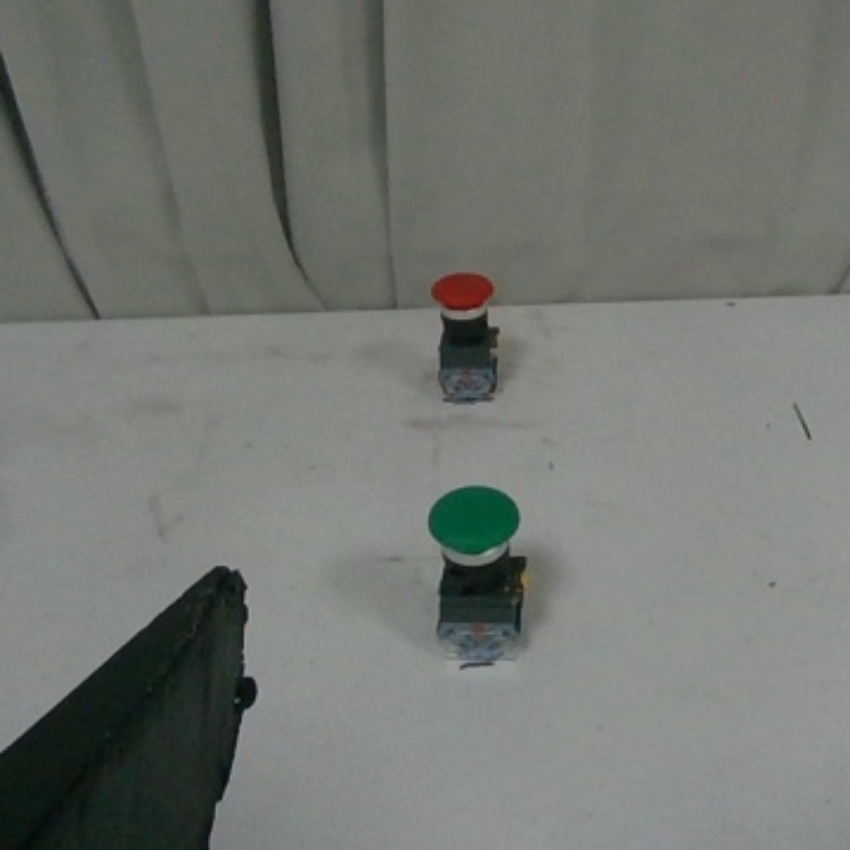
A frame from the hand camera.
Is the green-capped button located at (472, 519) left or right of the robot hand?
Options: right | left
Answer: left
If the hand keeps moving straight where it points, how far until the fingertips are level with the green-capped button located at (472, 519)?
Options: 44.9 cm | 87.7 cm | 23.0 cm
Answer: 23.0 cm
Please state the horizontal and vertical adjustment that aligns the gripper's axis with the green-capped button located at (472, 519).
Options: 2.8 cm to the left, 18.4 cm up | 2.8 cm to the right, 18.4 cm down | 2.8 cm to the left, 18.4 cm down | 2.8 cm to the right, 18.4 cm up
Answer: 2.8 cm to the left, 18.4 cm down
